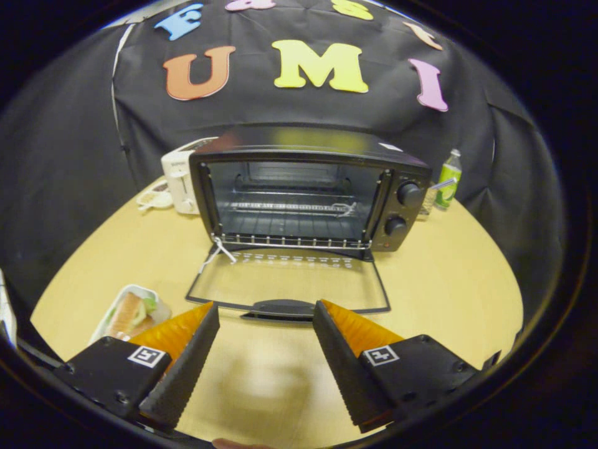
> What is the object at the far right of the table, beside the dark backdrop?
It is a bottle with a green label.
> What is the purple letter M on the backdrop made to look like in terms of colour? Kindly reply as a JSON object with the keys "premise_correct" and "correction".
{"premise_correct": false, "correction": "The letter M on the backdrop is yellow, not purple."}
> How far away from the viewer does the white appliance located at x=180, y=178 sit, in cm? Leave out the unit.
33.9
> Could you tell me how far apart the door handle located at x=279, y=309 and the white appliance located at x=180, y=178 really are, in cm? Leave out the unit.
33.1
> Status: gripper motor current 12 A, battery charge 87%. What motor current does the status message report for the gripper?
The reported gripper motor current is 12 A.
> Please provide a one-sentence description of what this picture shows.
A wide-angle view shows a two-jawed gripper facing an open appliance on a light wooden table, with food in a white container to the left and colourful letters on a dark backdrop.
